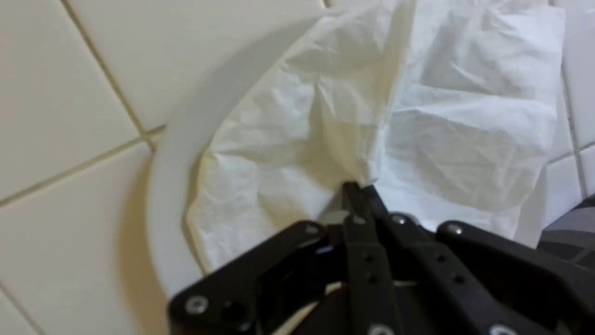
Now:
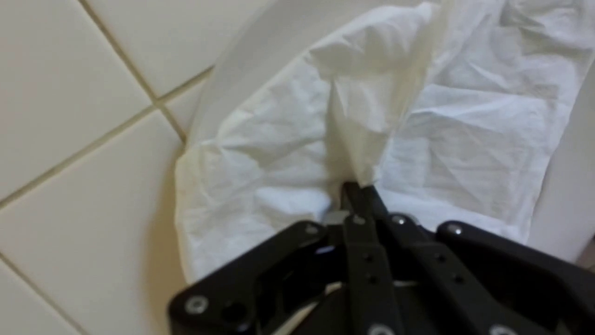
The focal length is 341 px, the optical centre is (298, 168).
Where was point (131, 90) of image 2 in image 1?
[121, 122]
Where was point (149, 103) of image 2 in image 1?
[137, 135]
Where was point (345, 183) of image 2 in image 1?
moved
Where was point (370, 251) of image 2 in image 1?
on the gripper
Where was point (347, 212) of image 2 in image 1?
on the gripper
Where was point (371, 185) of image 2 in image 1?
moved
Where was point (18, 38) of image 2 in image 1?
[24, 66]
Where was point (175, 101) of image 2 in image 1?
[161, 136]
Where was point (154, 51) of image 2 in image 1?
[147, 91]
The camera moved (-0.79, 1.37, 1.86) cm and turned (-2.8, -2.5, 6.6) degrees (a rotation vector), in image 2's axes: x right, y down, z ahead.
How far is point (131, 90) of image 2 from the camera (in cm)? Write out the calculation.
In image 1: (121, 122)
Lens distortion: small
Without the rotation = (121, 122) rotated by (2.8, 2.5, -6.6) degrees = (133, 126)
Shift in y = 126 - 90 = 36 px
Pixels from centre = 126 - 168 = -42 px
Depth = (focal length · move down - pixels from centre · move ahead) / shift = (341 · 1.37 - (-42) · 1.86) / 36 = (467.17 - (-78.12)) / 36 = 545.29 / 36 = 15.1 cm
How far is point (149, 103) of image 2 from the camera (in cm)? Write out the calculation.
In image 1: (137, 135)
Lens distortion: small
Without the rotation = (137, 135) rotated by (2.8, 2.5, -6.6) degrees = (151, 137)
Shift in y = 137 - 103 = 34 px
Pixels from centre = 137 - 168 = -31 px
Depth = (focal length · move down - pixels from centre · move ahead) / shift = (341 · 1.37 - (-31) · 1.86) / 34 = (467.17 - (-57.66)) / 34 = 524.83 / 34 = 15.4 cm
